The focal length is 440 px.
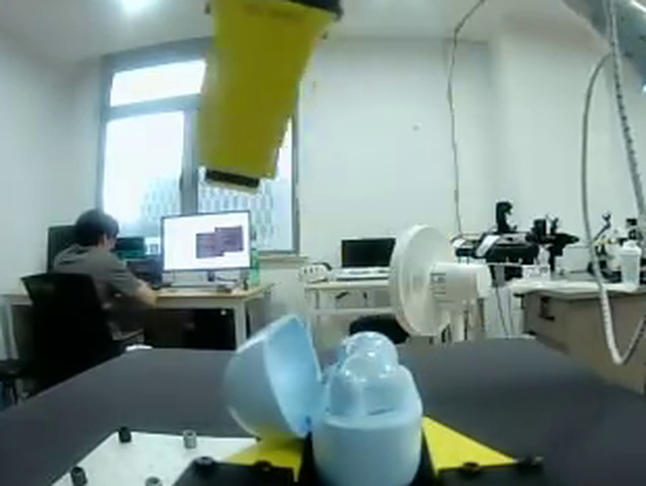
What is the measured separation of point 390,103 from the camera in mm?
2857

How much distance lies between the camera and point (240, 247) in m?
2.43

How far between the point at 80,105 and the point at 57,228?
107.7cm

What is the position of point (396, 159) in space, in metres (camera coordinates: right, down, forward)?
(0.483, -0.553, 2.836)

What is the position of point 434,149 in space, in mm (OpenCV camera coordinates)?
(734, -630, 2813)

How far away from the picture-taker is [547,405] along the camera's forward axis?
1.171 feet

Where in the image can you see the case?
(342, 424)

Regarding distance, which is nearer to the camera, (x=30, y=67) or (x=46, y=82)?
(x=30, y=67)

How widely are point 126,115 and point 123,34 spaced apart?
670 mm

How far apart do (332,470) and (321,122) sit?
9.680 feet

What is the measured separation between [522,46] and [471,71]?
0.42 m

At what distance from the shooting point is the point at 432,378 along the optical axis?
491 mm

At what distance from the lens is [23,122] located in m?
2.40

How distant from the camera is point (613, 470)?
0.708 ft

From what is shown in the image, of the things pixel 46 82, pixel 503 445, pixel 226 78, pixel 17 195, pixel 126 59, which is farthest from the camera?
pixel 126 59

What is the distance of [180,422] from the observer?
374mm

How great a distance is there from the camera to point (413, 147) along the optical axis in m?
2.83

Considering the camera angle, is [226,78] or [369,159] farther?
[369,159]
